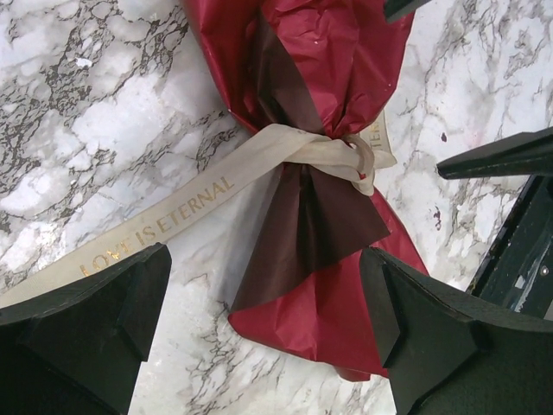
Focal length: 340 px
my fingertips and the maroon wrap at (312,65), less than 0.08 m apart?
no
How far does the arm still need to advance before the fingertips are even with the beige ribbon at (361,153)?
The gripper's remaining advance to be level with the beige ribbon at (361,153) is 9.2 cm.
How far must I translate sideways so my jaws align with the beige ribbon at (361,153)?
The sideways correction needed to align the end effector with the beige ribbon at (361,153) is 6.1 cm to the right.
